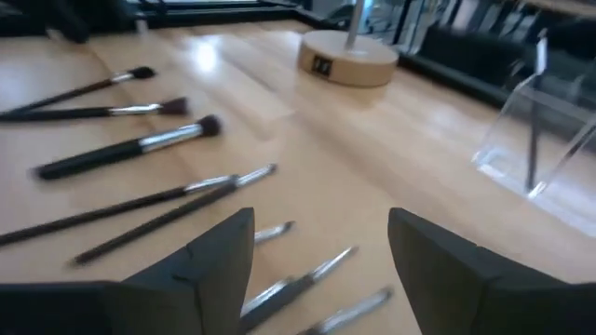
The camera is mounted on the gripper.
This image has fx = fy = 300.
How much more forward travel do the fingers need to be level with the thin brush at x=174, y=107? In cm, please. 19.5cm
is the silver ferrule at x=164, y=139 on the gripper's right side No
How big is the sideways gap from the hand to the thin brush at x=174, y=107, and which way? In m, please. Left by 0.127m
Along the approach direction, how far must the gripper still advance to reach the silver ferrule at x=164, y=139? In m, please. 0.138m
